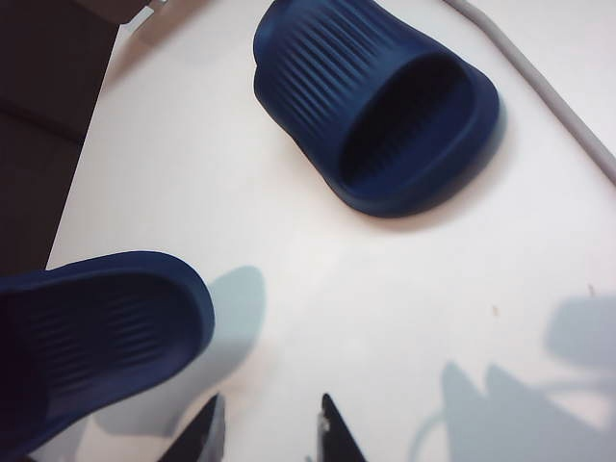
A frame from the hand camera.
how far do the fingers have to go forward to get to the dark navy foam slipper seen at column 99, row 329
It's 12.1 centimetres.

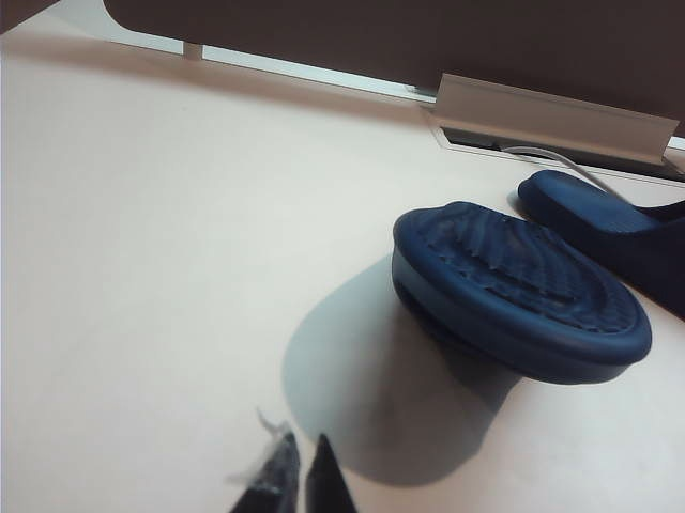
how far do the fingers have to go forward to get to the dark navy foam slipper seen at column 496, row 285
It's 9.1 centimetres.

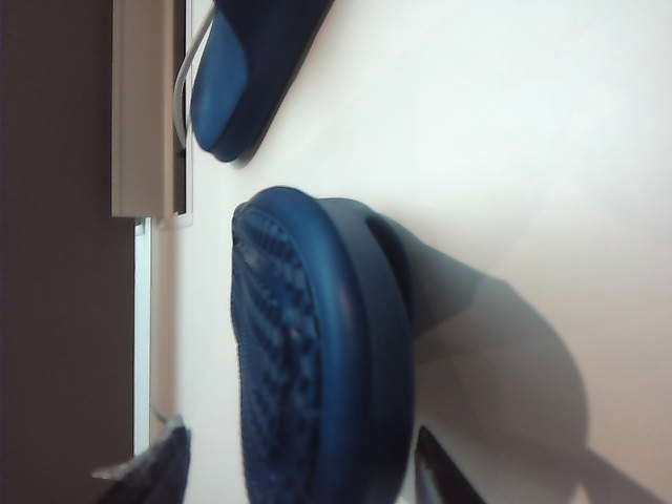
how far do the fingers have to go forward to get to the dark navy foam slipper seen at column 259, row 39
It's 25.6 centimetres.

